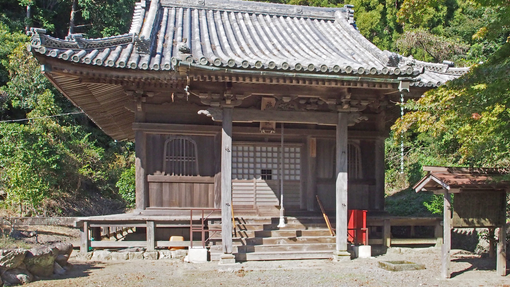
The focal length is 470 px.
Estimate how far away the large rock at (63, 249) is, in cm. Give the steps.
Edge pixels: (52, 245), (72, 249)
Actual size ≈ 39.7 cm
Apparent size = √((72 - 52)² + (249 - 245)²) = 20 px
Distance from the camera = focal length × actual size / apparent size = 470 × 39.7 / 20 = 933.0 cm
